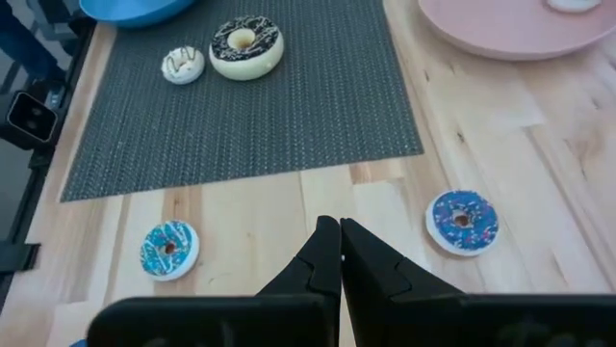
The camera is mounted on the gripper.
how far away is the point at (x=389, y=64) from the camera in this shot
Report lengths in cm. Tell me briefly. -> In camera coordinates, the point at (x=389, y=64) has a depth of 32.6 centimetres.
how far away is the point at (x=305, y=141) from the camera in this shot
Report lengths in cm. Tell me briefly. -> In camera coordinates, the point at (x=305, y=141) has a depth of 29.8 centimetres.
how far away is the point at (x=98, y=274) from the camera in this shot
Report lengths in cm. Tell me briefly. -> In camera coordinates, the point at (x=98, y=274) has a depth of 27.0 centimetres.
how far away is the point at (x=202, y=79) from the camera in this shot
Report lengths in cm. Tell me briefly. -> In camera coordinates, the point at (x=202, y=79) has a depth of 36.0 centimetres.
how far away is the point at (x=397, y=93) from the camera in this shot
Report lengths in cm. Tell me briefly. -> In camera coordinates, the point at (x=397, y=93) has a depth of 30.7 centimetres.
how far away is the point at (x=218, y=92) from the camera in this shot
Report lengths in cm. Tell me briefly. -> In camera coordinates, the point at (x=218, y=92) has a depth of 34.7 centimetres.
